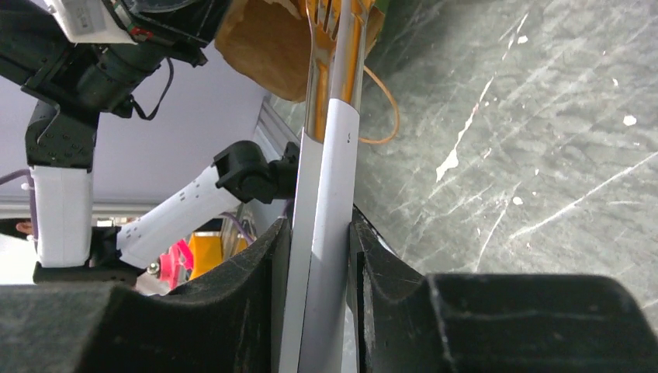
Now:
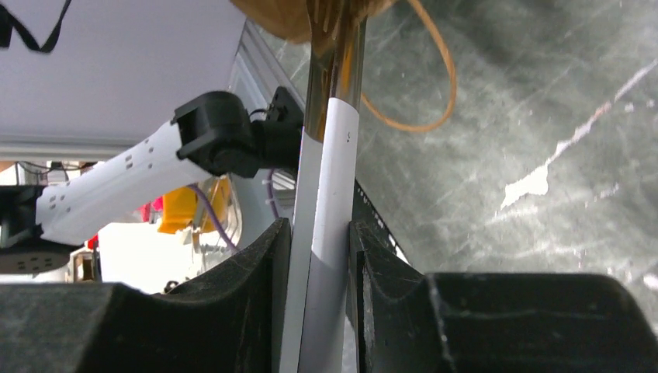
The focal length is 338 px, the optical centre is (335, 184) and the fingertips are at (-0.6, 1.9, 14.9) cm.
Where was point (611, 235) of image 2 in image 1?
[493, 179]
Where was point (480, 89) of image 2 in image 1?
[414, 112]
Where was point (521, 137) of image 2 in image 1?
[439, 136]
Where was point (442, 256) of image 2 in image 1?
[407, 230]
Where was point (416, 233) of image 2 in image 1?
[389, 220]
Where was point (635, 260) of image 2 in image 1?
[507, 191]
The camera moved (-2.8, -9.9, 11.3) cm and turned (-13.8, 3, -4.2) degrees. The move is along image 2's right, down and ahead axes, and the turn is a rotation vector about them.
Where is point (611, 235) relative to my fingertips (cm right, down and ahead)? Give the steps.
Same point in image 1: (493, 179)
Lens distortion: small
With the camera's turn undone = (493, 179) rotated by (13.8, -3, 4.2) degrees = (479, 108)
Parallax in x = 479 − 611 = -132 px
Pixels from centre = 479 − 335 = 144 px
Depth = (focal length × move right − pixels from centre × move ahead) ÷ parallax = (338 × (-2.8) − 144 × 11.3) ÷ (-132) = (-946.4 − 1627.2) ÷ (-132) = -2573.6 ÷ (-132) = 19.5 cm
Right of the camera ≈ 16.2 cm
Down from the camera ≈ 2.9 cm
Offset = (right, down, depth) − fingertips = (16.2, 2.9, 19.5) − (-0.6, 1.9, 14.9) = (16.8, 1.0, 4.6) cm
Would the fingertips close on that exact spot? no
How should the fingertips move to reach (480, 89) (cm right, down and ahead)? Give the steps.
Same point in image 1: (414, 112)
Lens distortion: small
With the camera's turn undone = (414, 112) rotated by (13.8, -3, 4.2) degrees = (410, 28)
Parallax in x = 410 − 480 = -70 px
Pixels from centre = 410 − 335 = 75 px
Depth = (focal length × move right − pixels from centre × move ahead) ÷ parallax = (338 × (-2.8) − 75 × 11.3) ÷ (-70) = (-946.4 − 847.5) ÷ (-70) = -1793.9 ÷ (-70) = 25.6 cm
Right of the camera ≈ 11.1 cm
Down from the camera ≈ -7.3 cm
Offset = (right, down, depth) − fingertips = (11.1, -7.3, 25.6) − (-0.6, 1.9, 14.9) = (11.7, -9.2, 10.7) cm
Would the fingertips close on that exact spot? no
